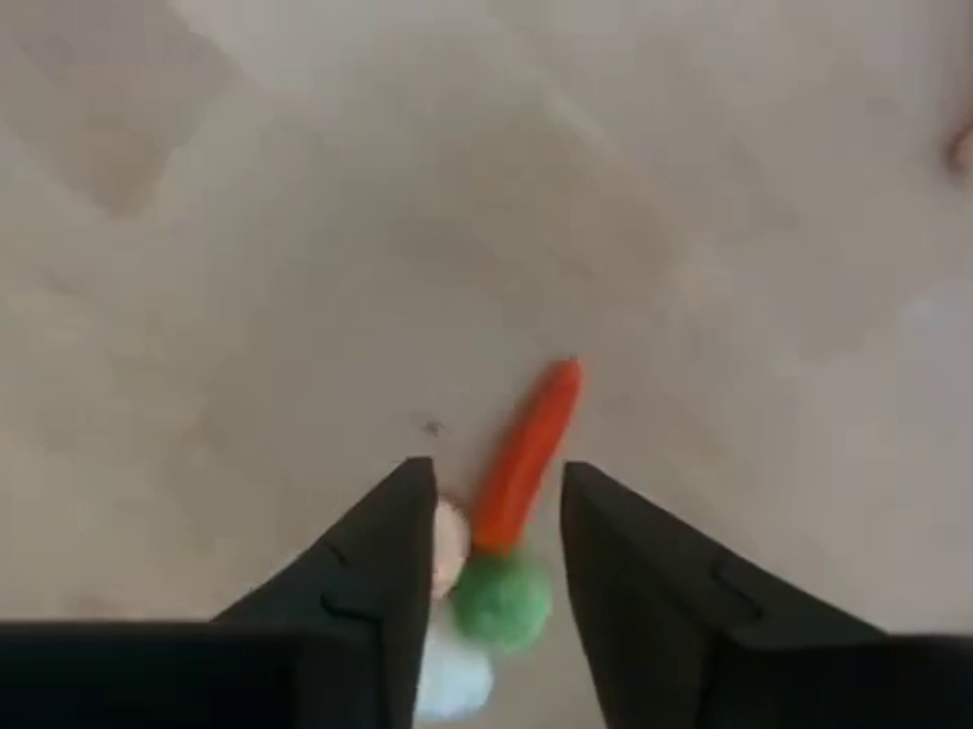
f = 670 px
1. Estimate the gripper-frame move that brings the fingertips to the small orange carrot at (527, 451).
right by 0.011 m, down by 0.024 m, forward by 0.058 m
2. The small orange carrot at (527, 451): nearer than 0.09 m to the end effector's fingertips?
yes
